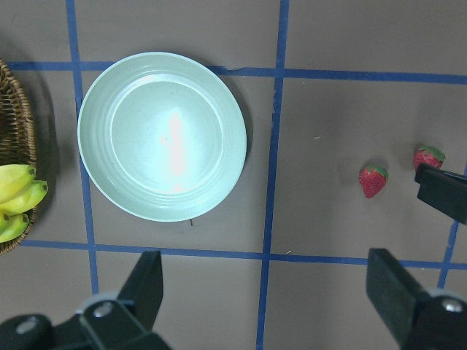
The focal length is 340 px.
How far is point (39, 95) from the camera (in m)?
0.412
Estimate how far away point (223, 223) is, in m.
0.449
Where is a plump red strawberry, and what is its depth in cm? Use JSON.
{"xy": [373, 176], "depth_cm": 39.6}
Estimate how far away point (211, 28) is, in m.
0.382
